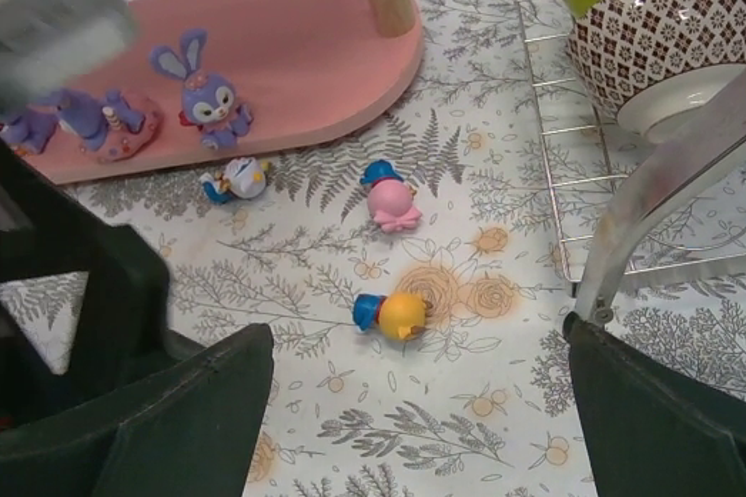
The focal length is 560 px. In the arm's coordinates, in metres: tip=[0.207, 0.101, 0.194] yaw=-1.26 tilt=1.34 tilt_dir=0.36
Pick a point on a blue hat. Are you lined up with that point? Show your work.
Blue hat: pixel (365, 306)
Spot straight below the gripper: (480, 444)
Gap right in the image ≈ -0.064 m
Gap up in the image ≈ 0.076 m
Image right, in the arm's axes = (cos(yaw), sin(yaw)) = (cos(-1.26), sin(-1.26)) = (0.306, -0.952)
Image up, in the arm's axes = (-sin(yaw), cos(yaw)) = (0.952, 0.306)
Move = gap right · image right + gap up · image up = -0.064 · (0.306, -0.952) + 0.076 · (0.952, 0.306) = (0.053, 0.084) m
Goal = tip + move = (0.207, 0.101) + (0.053, 0.084) = (0.260, 0.185) m
Distance to move = √(0.053² + 0.084²) = 0.099 m
Lined up (within 0.02 m)? 0.099 ≥ 0.02, so no
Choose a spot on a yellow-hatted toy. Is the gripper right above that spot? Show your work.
Yellow-hatted toy: pixel (398, 313)
Spot straight below the gripper: (480, 444)
Gap right in the image ≈ -0.042 m
Gap up in the image ≈ 0.069 m
Image right, in the arm's axes = (cos(yaw), sin(yaw)) = (cos(-1.26), sin(-1.26)) = (0.306, -0.952)
Image up, in the arm's axes = (-sin(yaw), cos(yaw)) = (0.952, 0.306)
Move = gap right · image right + gap up · image up = -0.042 · (0.306, -0.952) + 0.069 · (0.952, 0.306) = (0.053, 0.061) m
Goal = tip + move = (0.207, 0.101) + (0.053, 0.061) = (0.260, 0.162) m
Distance to move = √(0.053² + 0.061²) = 0.081 m
Lined up (within 0.02 m)? 0.081 ≥ 0.02, so no
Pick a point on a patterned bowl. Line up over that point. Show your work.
Patterned bowl: pixel (676, 32)
Spot straight below the gripper: (480, 444)
Gap right in the image ≈ 0.109 m
Gap up in the image ≈ 0.168 m
Image right, in the arm's axes = (cos(yaw), sin(yaw)) = (cos(-1.26), sin(-1.26)) = (0.306, -0.952)
Image up, in the arm's axes = (-sin(yaw), cos(yaw)) = (0.952, 0.306)
Move = gap right · image right + gap up · image up = 0.109 · (0.306, -0.952) + 0.168 · (0.952, 0.306) = (0.193, -0.052) m
Goal = tip + move = (0.207, 0.101) + (0.193, -0.052) = (0.400, 0.049) m
Distance to move = √(0.193² + (-0.052)²) = 0.200 m
Already lined up (within 0.02 m)? 0.200 ≥ 0.02, so no
